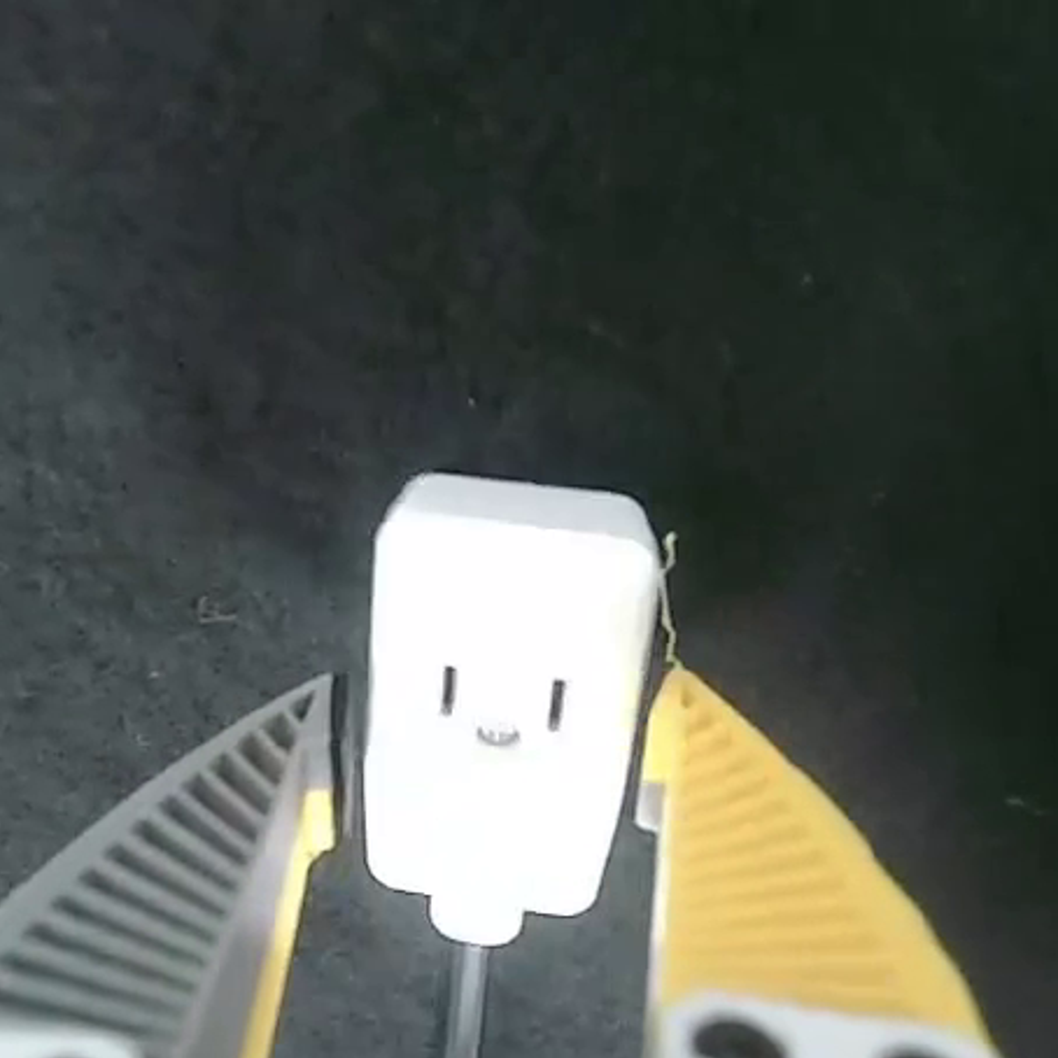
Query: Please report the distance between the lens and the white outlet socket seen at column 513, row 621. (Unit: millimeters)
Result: ~108 millimeters
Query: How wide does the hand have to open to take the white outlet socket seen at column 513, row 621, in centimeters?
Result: ~2.9 centimeters
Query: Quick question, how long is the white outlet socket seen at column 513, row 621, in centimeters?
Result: ~5.4 centimeters
